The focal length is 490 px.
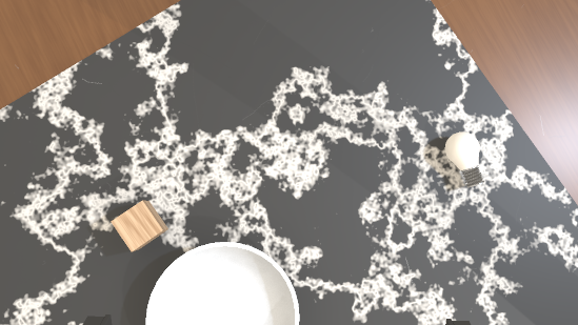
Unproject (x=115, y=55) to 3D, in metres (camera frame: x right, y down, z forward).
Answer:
(-0.132, -0.081, 0.372)

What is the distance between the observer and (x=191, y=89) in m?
0.375

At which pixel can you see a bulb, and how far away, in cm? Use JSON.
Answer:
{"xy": [465, 156], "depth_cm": 36.6}

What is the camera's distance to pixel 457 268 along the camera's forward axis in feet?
1.247

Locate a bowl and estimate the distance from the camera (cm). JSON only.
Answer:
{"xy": [223, 300], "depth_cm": 35.8}

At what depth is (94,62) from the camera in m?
0.370

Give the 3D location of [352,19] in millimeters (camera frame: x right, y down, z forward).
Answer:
(51, -115, 392)

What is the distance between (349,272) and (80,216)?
0.664 ft

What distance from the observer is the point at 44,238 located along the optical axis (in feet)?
1.163

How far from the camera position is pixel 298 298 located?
367 millimetres

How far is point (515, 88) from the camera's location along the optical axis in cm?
40.1

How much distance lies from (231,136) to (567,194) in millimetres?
273

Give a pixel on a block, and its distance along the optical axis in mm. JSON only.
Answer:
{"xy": [139, 225], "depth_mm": 337}

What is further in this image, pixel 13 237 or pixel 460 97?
pixel 460 97

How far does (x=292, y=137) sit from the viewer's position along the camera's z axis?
1.241ft

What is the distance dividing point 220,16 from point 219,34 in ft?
0.048

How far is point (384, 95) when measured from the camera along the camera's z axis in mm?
389

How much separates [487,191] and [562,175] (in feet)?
0.216
